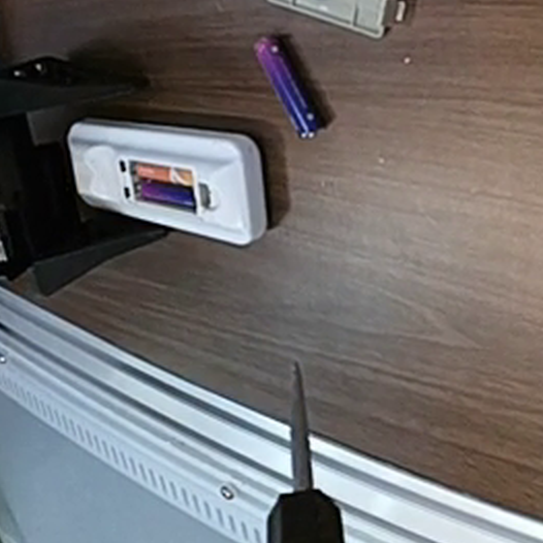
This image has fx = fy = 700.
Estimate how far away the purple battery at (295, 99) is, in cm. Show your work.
True size ≈ 4.4 cm
Edge pixels: (262, 37), (313, 134)
Apparent size = √((313 − 262)² + (134 − 37)²) = 110 px
Depth = focal length × true size / apparent size = 700 × 4.4 / 110 = 28.0 cm
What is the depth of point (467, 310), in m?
0.270
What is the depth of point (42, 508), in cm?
69.5
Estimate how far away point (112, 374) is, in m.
0.466
